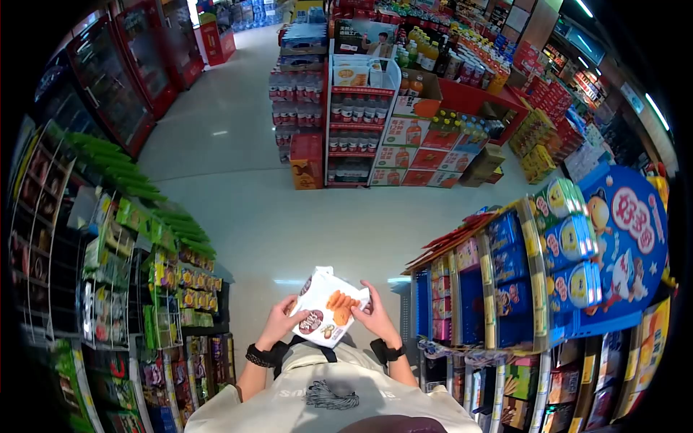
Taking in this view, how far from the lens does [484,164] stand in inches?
67.63

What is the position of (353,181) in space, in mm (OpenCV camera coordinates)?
(58, -365, 1737)

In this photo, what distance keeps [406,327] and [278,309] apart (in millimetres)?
1254

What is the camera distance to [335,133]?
1301 mm

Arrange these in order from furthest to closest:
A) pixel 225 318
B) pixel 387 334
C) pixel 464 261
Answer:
pixel 225 318, pixel 464 261, pixel 387 334

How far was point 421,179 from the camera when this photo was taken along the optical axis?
1.822 metres

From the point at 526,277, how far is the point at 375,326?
0.419 m

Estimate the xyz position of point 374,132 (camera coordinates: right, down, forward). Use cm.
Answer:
(17.6, -58.9, 129.2)

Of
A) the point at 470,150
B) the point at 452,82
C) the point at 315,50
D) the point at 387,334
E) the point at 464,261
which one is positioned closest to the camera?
the point at 387,334

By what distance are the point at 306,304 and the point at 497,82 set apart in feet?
5.837

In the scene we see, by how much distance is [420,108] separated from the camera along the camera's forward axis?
1.099 metres

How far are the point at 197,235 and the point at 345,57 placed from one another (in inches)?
43.12

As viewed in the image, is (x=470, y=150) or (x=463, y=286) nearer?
(x=463, y=286)

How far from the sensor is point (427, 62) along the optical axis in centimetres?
102.5

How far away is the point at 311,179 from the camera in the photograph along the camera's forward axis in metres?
1.689

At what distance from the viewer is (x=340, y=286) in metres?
0.470

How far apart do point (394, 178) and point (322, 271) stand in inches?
58.59

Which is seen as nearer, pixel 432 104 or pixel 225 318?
pixel 432 104

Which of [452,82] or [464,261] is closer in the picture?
[464,261]

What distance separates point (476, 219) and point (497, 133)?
164.0 cm

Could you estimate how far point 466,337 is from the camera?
2.288 feet

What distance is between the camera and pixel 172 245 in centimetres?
61.8

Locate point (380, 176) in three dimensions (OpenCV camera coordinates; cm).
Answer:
(27.2, -40.2, 173.4)
